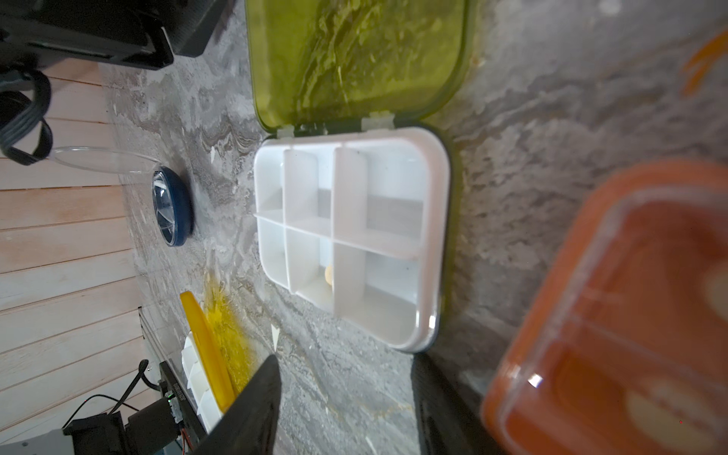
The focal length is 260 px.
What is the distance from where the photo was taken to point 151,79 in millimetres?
265

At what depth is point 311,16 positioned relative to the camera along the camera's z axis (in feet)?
0.344

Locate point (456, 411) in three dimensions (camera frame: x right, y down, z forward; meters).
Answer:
(0.028, 0.045, 0.066)

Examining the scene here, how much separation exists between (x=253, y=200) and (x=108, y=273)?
2.025 ft

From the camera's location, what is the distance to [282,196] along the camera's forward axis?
0.389 feet

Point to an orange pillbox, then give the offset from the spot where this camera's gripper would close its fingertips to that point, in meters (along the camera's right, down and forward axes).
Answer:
(614, 315), offset (0.055, -0.033, -0.042)

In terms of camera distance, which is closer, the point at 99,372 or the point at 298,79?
the point at 298,79

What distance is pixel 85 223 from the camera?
0.512 meters

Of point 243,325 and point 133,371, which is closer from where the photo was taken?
point 243,325

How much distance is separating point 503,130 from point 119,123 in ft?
1.809

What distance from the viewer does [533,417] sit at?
2.37 inches

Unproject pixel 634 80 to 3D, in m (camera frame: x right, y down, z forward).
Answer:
(0.059, -0.027, 0.052)

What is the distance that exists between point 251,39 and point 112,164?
0.588 meters

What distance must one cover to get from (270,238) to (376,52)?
8.9cm

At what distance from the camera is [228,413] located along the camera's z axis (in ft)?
0.220

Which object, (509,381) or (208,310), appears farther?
(208,310)

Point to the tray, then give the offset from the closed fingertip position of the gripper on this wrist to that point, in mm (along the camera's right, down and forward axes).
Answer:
(350, 244), offset (0, -44, -3)

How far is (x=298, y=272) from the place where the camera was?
0.116m

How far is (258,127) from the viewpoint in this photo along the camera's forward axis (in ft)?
0.477
